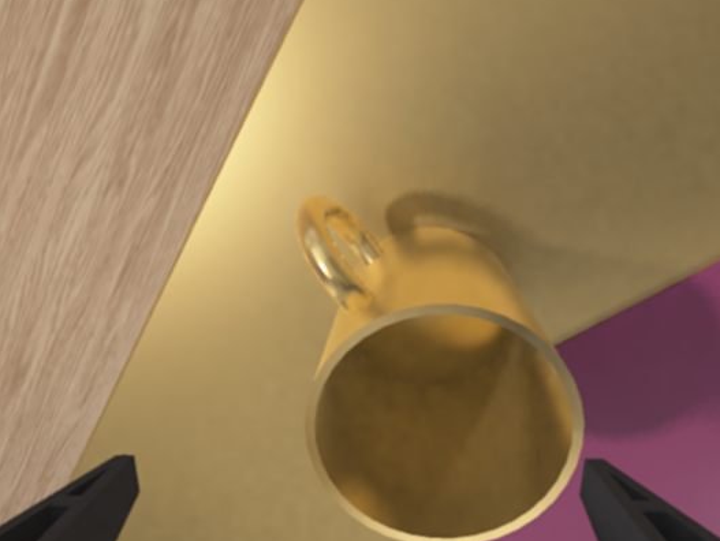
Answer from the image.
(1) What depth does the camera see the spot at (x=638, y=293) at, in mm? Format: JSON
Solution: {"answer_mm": 246}
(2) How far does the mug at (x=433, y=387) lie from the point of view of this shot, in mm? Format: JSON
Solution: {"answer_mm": 262}
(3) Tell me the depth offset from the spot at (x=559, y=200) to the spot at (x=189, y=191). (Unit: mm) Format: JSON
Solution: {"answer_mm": 719}
